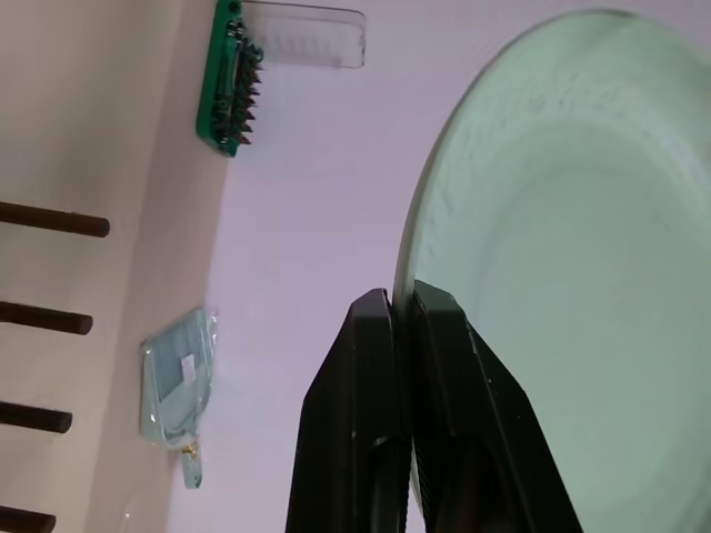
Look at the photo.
Q1. Give a pixel on the green bit holder, and its distance along the optical axis in inches.
A1. [228, 83], 18.1 in

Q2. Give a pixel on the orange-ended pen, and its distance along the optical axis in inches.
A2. not in frame

